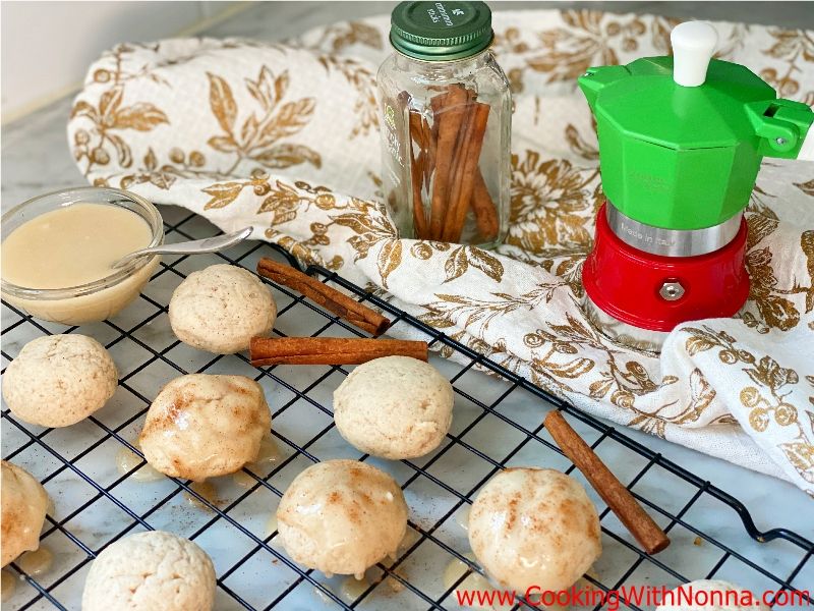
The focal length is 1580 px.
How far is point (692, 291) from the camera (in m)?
0.612
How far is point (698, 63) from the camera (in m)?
0.572
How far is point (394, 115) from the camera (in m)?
0.666
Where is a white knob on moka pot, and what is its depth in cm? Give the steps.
Location: (692, 52)
Opposite edges: (686, 86), (698, 21)
Apparent span = √((698 - 686)² + (86 - 21)²) = 66 px
True span ≈ 2.4 cm
Distance from the camera = focal length · true span / apparent span = 1580 · 2.4 / 66 = 57.5 cm
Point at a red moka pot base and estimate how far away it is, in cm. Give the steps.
Location: (649, 273)
Opposite edges: (582, 277), (747, 285)
Apparent span = √((747 - 582)² + (285 - 277)²) = 165 px
True span ≈ 6.5 cm
Distance from the camera = focal length · true span / apparent span = 1580 · 6.5 / 165 = 62.2 cm
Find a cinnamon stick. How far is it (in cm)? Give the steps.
Location: (331, 349)
Opposite edges: (251, 351), (426, 349)
Apparent span = √((426 - 251)² + (351 - 349)²) = 175 px
True span ≈ 6.9 cm
Distance from the camera = focal length · true span / apparent span = 1580 · 6.9 / 175 = 62.3 cm
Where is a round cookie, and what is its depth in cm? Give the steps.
Location: (534, 530)
Opposite edges: (472, 505), (598, 554)
Apparent span = √((598 - 472)² + (554 - 505)²) = 135 px
True span ≈ 4.7 cm
Distance from the camera = focal length · true span / apparent span = 1580 · 4.7 / 135 = 55.0 cm
